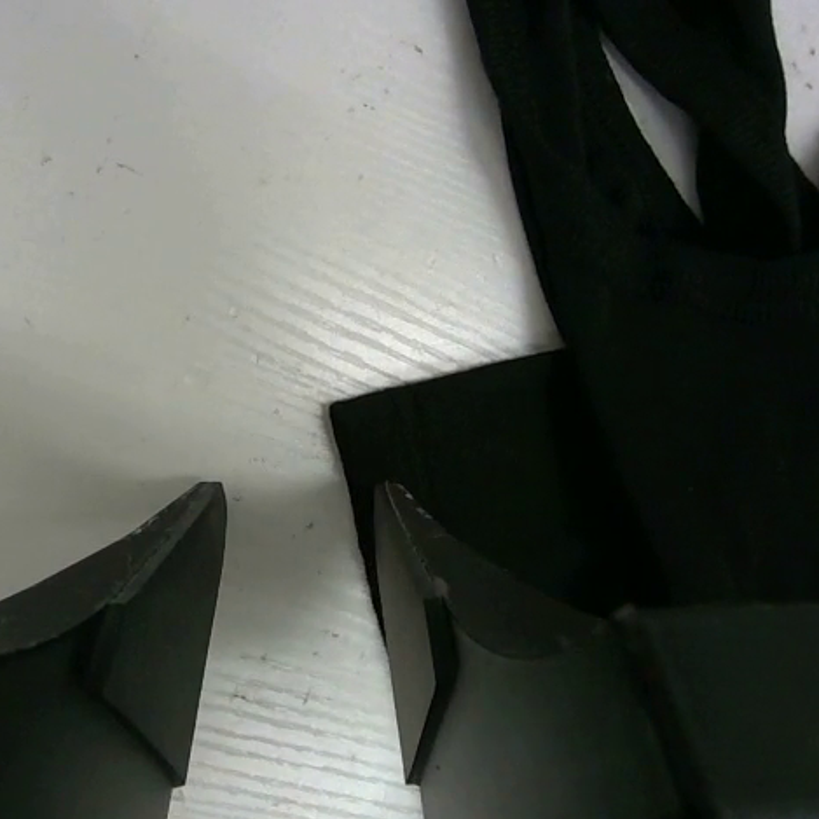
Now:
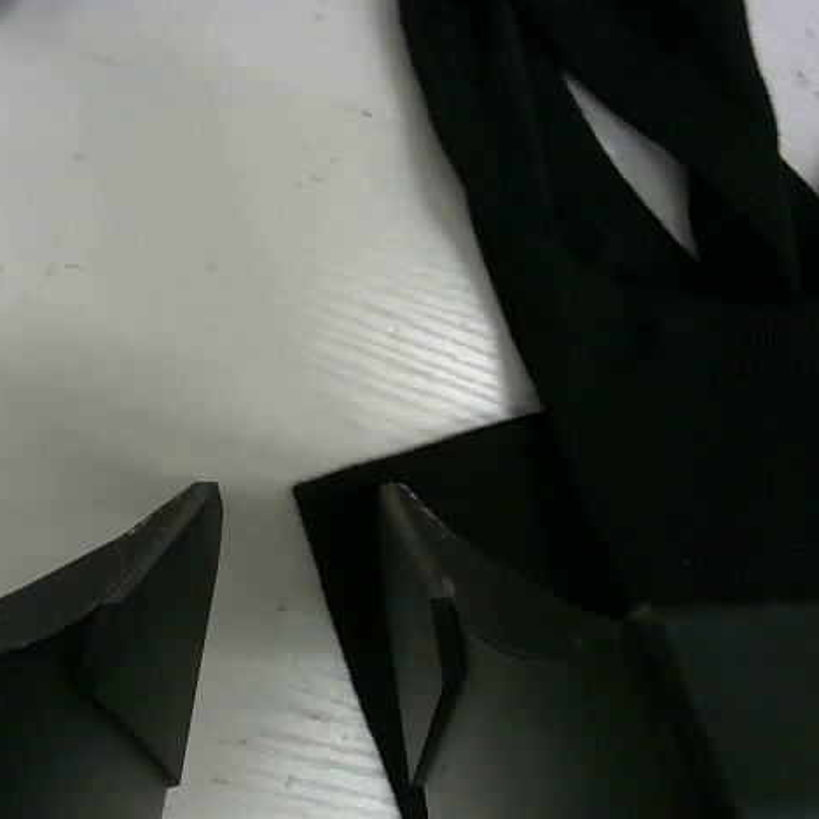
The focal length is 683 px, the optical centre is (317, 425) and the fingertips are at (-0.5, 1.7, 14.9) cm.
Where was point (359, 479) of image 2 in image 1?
[390, 403]
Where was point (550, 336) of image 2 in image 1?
[578, 275]
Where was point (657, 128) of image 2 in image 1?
[680, 93]
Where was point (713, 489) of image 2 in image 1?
[716, 427]
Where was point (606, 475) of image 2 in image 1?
[622, 410]
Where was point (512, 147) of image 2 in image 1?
[554, 96]
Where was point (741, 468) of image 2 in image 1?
[741, 408]
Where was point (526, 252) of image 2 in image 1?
[563, 192]
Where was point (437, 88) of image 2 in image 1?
[491, 30]
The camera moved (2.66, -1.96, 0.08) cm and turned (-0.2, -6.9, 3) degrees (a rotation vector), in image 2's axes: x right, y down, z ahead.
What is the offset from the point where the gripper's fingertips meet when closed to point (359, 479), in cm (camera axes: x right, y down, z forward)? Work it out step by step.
In image 1: (390, 403)
Lens distortion: small
Without the rotation = (390, 403) rotated by (0.2, 6.9, -3) degrees = (473, 394)
Disparity in x = 473 − 359 = 114 px
Pixels from centre = 473 − 317 = 156 px
Depth = (focal length × move right − pixels from centre × move ahead) / disparity = (683 × 2.66 − 156 × 0.08) / 114 = (1816.78 − 12.48) / 114 = 1804.3 / 114 = 15.8 cm
Right of the camera = (x − centre x) × depth / focal length = (359 − 317) × 15.8 / 683 = 1.0 cm
Down from the camera = (y − centre y) × depth / focal length = (479 − 425) × 15.8 / 683 = 1.2 cm
Offset = (right, down, depth) − fingertips = (1.0, 1.2, 15.8) − (-0.5, 1.7, 14.9) = (1.5, -0.5, 0.9) cm
Would the fingertips close on that exact spot? maybe
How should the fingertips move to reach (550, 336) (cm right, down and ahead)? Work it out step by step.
In image 1: (578, 275)
Lens distortion: small
Without the rotation = (578, 275) rotated by (0.2, 6.9, -3) degrees = (669, 248)
Disparity in x = 669 − 550 = 119 px
Pixels from centre = 669 − 317 = 352 px
Depth = (focal length × move right − pixels from centre × move ahead) / disparity = (683 × 2.66 − 352 × 0.08) / 119 = (1816.78 − 28.16) / 119 = 1788.62 / 119 = 15.0 cm
Right of the camera = (x − centre x) × depth / focal length = (550 − 317) × 15.0 / 683 = 5.1 cm
Down from the camera = (y − centre y) × depth / focal length = (336 − 425) × 15.0 / 683 = -2.0 cm
Offset = (right, down, depth) − fingertips = (5.1, -2.0, 15.0) − (-0.5, 1.7, 14.9) = (5.6, -3.7, 0.1) cm
Would the fingertips close on that exact spot? no
